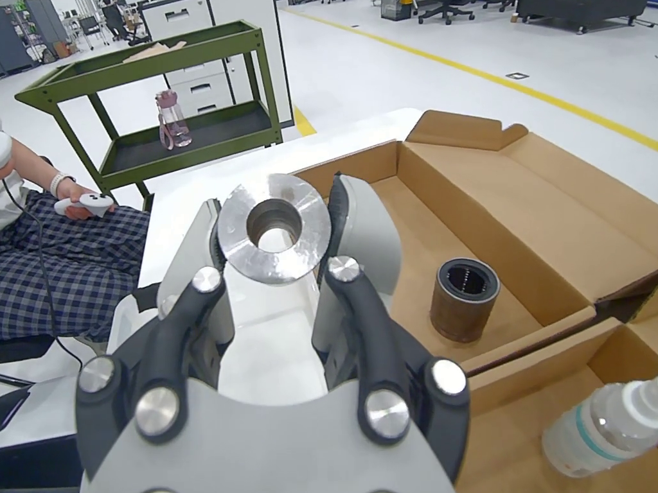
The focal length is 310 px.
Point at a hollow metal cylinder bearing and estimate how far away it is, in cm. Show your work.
Location: (286, 203)
Opposite edges: (221, 248), (327, 213)
Size in the image = √((327 - 221)² + (248 - 213)²) = 112 px
True size ≈ 3.9 cm
Distance = focal length · true size / size in the image = 310 · 3.9 / 112 = 10.8 cm
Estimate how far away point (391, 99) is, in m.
2.186
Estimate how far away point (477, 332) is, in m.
0.283
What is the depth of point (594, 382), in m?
0.239
